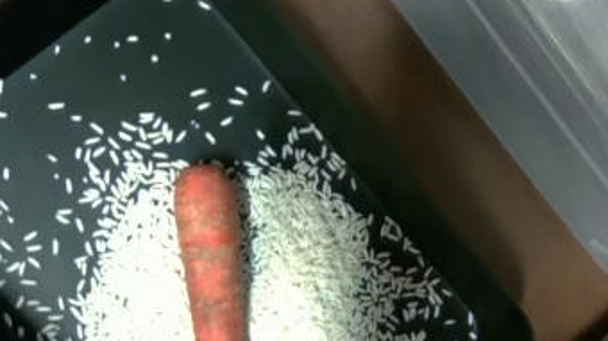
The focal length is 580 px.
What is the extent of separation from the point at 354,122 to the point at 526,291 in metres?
0.136

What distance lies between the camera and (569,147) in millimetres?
254

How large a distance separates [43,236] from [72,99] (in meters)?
0.064

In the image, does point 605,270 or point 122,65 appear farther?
point 605,270

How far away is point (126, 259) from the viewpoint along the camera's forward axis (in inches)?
10.70

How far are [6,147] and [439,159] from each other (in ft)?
0.682

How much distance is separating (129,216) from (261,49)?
0.331 ft

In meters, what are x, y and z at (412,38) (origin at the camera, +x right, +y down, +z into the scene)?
(0.057, -0.069, 0.307)

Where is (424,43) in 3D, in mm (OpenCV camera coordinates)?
(64, -66, 307)

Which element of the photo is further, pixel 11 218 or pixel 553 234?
pixel 553 234

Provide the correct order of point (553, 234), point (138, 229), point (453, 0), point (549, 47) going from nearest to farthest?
point (549, 47), point (453, 0), point (138, 229), point (553, 234)

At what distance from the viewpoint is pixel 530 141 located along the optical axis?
11.15 inches

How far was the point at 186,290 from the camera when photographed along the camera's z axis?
0.274 metres

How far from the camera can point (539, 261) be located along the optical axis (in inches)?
12.19

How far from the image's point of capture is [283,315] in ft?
0.924

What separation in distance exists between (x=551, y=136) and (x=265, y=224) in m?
0.141

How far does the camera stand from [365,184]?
0.962 feet

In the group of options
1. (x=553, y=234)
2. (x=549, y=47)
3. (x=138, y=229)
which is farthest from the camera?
(x=553, y=234)

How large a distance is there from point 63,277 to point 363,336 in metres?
0.145

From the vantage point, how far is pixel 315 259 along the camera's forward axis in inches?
11.27

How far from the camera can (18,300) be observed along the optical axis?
0.864 feet

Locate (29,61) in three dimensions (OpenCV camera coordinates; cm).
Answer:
(-12.4, -4.9, 27.3)

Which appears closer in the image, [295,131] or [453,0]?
[453,0]
